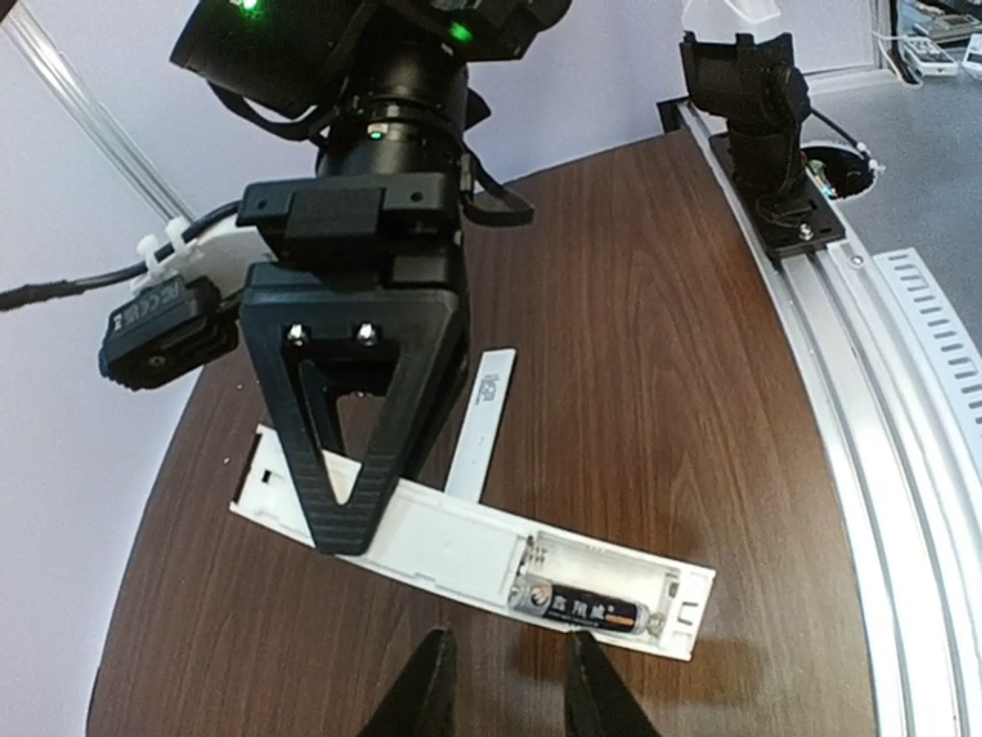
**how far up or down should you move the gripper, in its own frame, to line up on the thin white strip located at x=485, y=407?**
down: 8.8 centimetres

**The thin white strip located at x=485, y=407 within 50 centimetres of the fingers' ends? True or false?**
true

